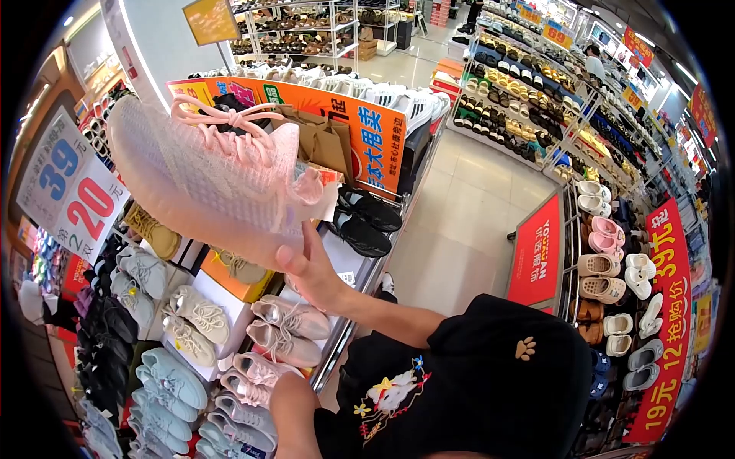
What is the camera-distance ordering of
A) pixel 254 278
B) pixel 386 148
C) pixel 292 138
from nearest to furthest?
pixel 292 138 < pixel 254 278 < pixel 386 148

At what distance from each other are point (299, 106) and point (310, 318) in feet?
2.11

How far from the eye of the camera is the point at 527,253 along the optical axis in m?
1.39

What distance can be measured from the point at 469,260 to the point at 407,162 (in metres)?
1.23

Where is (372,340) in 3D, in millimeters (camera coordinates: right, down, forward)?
(10, 308, 580)

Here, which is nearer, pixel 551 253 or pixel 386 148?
pixel 386 148

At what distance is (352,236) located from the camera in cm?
73.5

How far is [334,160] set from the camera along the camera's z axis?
0.73 meters

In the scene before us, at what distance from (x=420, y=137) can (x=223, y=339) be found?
31.98 inches

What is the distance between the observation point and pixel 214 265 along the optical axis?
1.904 ft

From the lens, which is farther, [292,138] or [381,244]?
[381,244]

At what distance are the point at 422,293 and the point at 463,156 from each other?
4.833 ft

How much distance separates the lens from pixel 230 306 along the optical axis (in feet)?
1.85

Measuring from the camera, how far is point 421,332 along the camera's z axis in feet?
1.15

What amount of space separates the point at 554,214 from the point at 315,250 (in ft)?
5.08

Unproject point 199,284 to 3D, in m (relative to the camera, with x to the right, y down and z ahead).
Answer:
(-0.548, 0.190, 0.599)

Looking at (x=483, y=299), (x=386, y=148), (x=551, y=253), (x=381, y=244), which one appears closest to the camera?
(x=483, y=299)

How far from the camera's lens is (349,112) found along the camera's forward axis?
59.3 centimetres

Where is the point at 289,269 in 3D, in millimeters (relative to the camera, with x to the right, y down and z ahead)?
(-72, 39, 203)

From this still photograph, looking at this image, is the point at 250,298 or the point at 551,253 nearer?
the point at 250,298

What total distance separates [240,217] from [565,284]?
130.6 centimetres

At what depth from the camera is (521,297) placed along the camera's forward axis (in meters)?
1.17

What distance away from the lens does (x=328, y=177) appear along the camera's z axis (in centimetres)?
22.9
